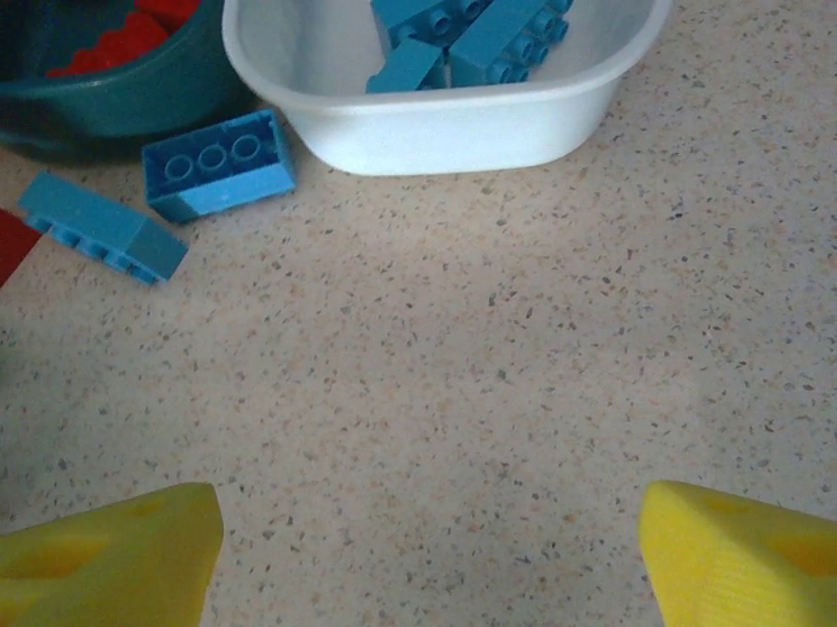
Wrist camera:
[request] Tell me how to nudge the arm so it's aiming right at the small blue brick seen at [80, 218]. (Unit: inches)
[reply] left by 6, up by 1
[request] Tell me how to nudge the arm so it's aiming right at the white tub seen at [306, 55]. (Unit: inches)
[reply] left by 2, up by 3
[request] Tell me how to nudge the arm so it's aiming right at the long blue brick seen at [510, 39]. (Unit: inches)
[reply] right by 1, up by 3
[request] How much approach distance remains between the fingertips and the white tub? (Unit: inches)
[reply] 9
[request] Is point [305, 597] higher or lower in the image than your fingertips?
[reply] lower
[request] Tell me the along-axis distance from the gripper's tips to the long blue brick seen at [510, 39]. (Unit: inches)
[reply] 7
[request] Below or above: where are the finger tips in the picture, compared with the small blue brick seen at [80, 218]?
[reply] below
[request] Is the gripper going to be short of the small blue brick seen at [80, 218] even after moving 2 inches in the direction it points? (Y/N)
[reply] Y
